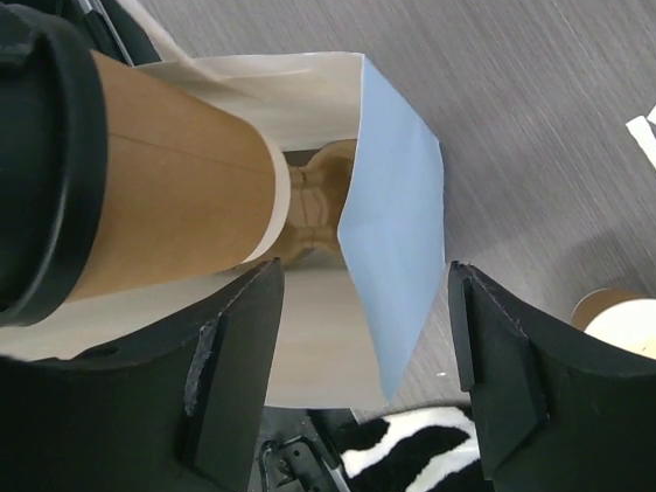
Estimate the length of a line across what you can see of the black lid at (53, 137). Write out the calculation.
True size ≈ 7.5 cm
Opposite edges: (53, 16), (53, 311)
Size in the image = 311 - 16 = 295 px
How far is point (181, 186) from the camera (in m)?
0.135
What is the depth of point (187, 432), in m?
0.075
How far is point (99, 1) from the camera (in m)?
0.473
